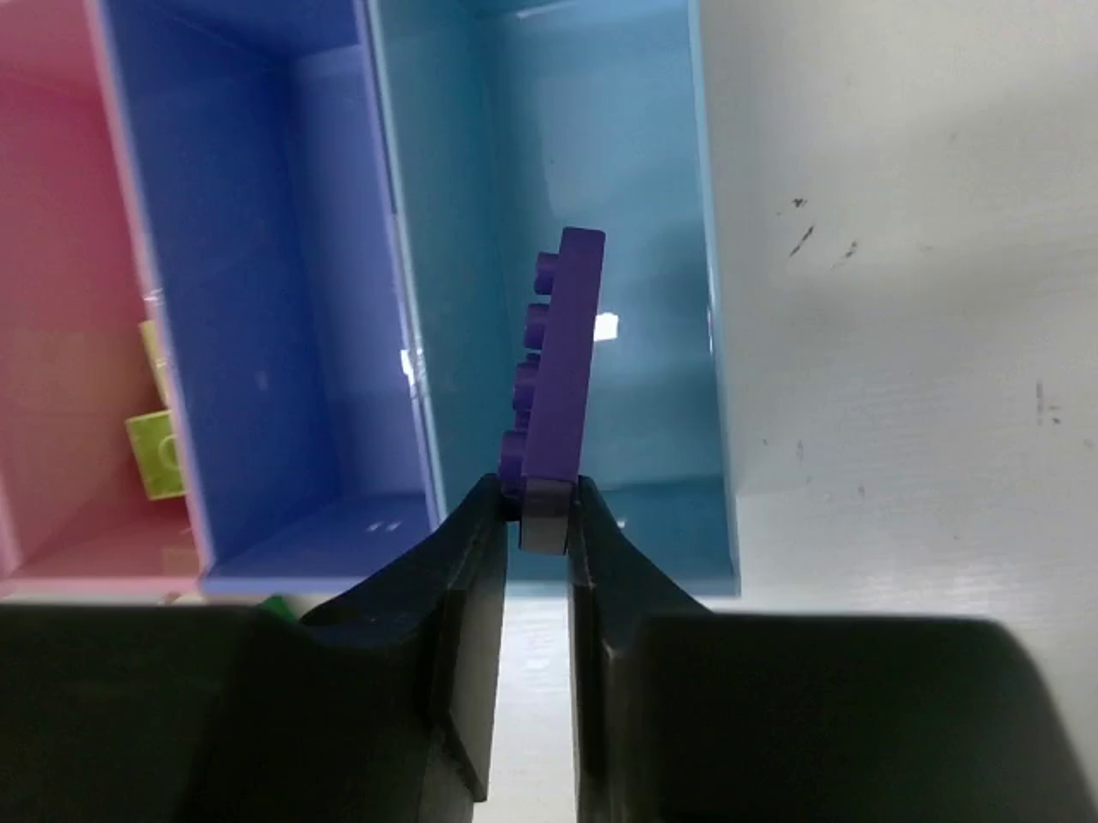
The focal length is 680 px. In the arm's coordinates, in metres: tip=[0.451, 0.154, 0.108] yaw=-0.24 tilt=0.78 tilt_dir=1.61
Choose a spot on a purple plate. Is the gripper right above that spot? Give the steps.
Purple plate: at (558, 369)
Going straight down, the gripper lands at: (614, 431)
Offset right in the image ≈ 0.009 m (measured parallel to the ground, though from here the point appears left of the landing spot)
Offset up in the image ≈ 0.028 m
Image right, in the arm's axes = (cos(yaw), sin(yaw)) = (cos(-0.24), sin(-0.24)) = (0.971, -0.238)
Image up, in the arm's axes = (-sin(yaw), cos(yaw)) = (0.238, 0.971)
Move = offset right * image right + offset up * image up = 0.009 * (0.971, -0.238) + 0.028 * (0.238, 0.971) = (0.015, 0.025) m
Target = tip + move = (0.451, 0.154) + (0.015, 0.025) = (0.466, 0.179) m
Length of the move = sqrt(0.015^2 + 0.025^2) = 0.029 m
Lined up (within 0.02 m)? 0.029 >= 0.02, so no
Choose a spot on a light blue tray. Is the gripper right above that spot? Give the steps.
Light blue tray: at (633, 206)
Going straight down, the gripper lands at: (614, 431)
Offset right in the image ≈ 0.007 m
Offset up in the image ≈ 0.074 m
Image right, in the arm's axes = (cos(yaw), sin(yaw)) = (cos(-0.24), sin(-0.24)) = (0.971, -0.238)
Image up, in the arm's axes = (-sin(yaw), cos(yaw)) = (0.238, 0.971)
Move = offset right * image right + offset up * image up = 0.007 * (0.971, -0.238) + 0.074 * (0.238, 0.971) = (0.024, 0.070) m
Target = tip + move = (0.451, 0.154) + (0.024, 0.070) = (0.475, 0.224) m
Length of the move = sqrt(0.024^2 + 0.070^2) = 0.074 m
Lined up (within 0.02 m)? 0.074 >= 0.02, so no
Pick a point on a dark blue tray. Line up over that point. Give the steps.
Dark blue tray: at (258, 223)
Going straight down, the gripper lands at: (614, 431)
Offset right in the image ≈ -0.113 m
Offset up in the image ≈ 0.069 m
Image right, in the arm's axes = (cos(yaw), sin(yaw)) = (cos(-0.24), sin(-0.24)) = (0.971, -0.238)
Image up, in the arm's axes = (-sin(yaw), cos(yaw)) = (0.238, 0.971)
Move = offset right * image right + offset up * image up = -0.113 * (0.971, -0.238) + 0.069 * (0.238, 0.971) = (-0.093, 0.094) m
Target = tip + move = (0.451, 0.154) + (-0.093, 0.094) = (0.358, 0.248) m
Length of the move = sqrt((-0.093)^2 + 0.094^2) = 0.132 m
Lined up before the move (within 0.02 m)? 0.132 >= 0.02, so no
